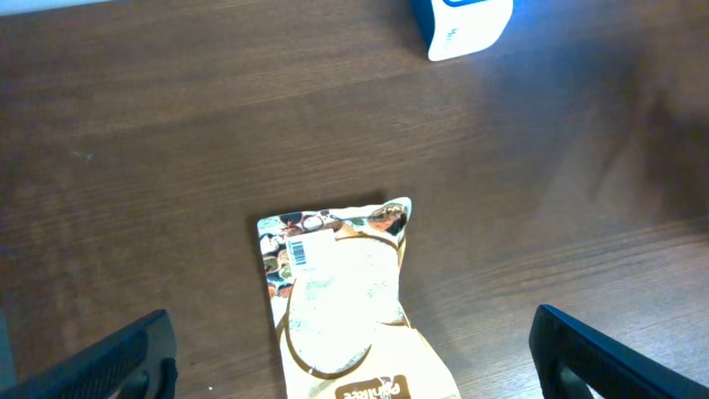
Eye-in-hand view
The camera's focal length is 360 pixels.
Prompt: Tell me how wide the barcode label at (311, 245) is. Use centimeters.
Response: 4.3

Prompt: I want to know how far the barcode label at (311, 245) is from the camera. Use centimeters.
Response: 35.8

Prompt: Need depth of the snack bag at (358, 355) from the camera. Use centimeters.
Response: 34.1

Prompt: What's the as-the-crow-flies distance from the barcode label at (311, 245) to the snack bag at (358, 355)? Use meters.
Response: 0.114

